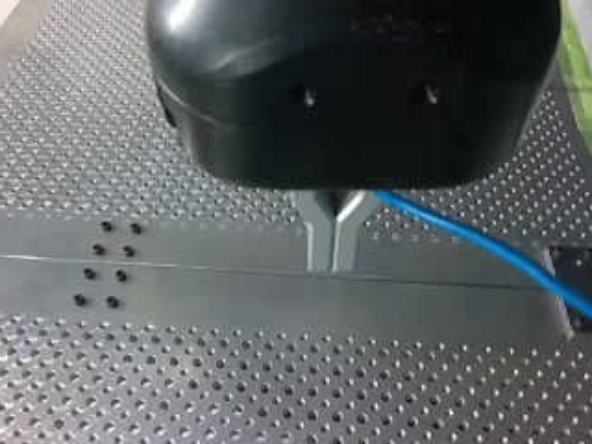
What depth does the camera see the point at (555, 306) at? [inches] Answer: about 20.7 inches
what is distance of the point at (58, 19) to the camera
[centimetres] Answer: about 83.7 centimetres
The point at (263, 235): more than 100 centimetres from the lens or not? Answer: no
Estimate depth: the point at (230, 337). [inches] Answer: about 19.4 inches
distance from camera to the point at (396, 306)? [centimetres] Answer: about 52.0 centimetres
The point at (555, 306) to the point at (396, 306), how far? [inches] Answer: about 5.8 inches
